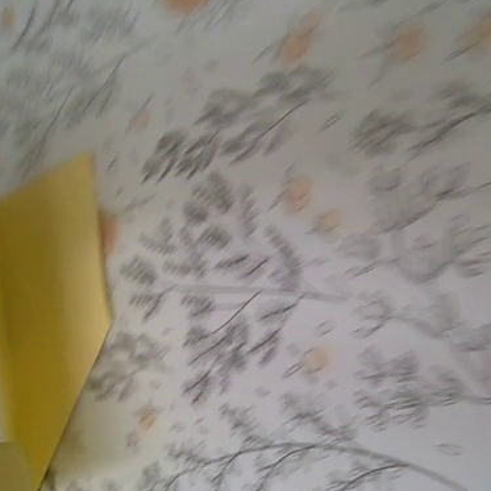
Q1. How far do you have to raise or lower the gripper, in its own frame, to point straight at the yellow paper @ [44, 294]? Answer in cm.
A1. down: 6.8

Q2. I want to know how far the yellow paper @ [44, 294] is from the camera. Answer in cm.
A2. 29.6

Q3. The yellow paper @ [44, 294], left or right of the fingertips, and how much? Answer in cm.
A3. left: 12.8

